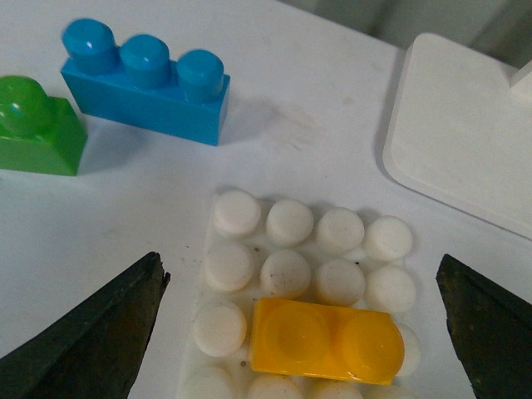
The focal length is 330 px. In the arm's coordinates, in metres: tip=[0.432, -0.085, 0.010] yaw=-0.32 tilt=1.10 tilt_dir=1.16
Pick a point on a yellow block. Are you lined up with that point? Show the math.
Yellow block: pixel (300, 338)
Going straight down, the gripper lands at: (262, 310)
Gap right in the image ≈ 0.015 m
Gap up in the image ≈ -0.012 m
Image right, in the arm's axes = (cos(yaw), sin(yaw)) = (cos(-0.32), sin(-0.32)) = (0.949, -0.315)
Image up, in the arm's axes = (-sin(yaw), cos(yaw)) = (0.315, 0.949)
Move = gap right × image right + gap up × image up = 0.015 × (0.949, -0.315) + (-0.012) × (0.315, 0.949) = (0.010, -0.016) m
New position = tip + move = (0.432, -0.085) + (0.010, -0.016) = (0.442, -0.101) m
Length of the move = √(0.010² + (-0.016)²) = 0.019 m
Lined up (within 0.02 m)? 0.019 < 0.02, so yes
